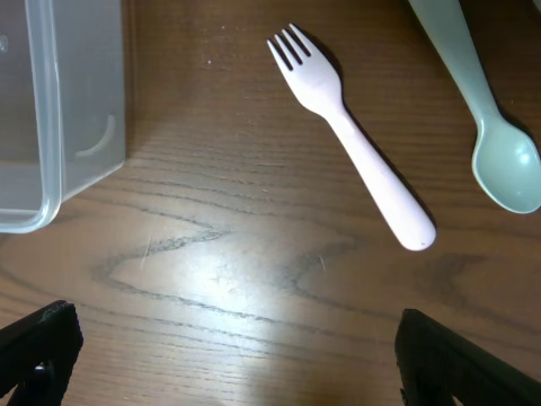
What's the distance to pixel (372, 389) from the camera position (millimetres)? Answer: around 275 millimetres
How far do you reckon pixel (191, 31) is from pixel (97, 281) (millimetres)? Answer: around 191 millimetres
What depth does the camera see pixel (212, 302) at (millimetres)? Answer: around 265 millimetres
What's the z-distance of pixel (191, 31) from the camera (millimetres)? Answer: around 218 millimetres
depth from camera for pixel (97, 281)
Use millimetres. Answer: around 267 millimetres
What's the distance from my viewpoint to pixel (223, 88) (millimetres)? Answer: around 226 millimetres
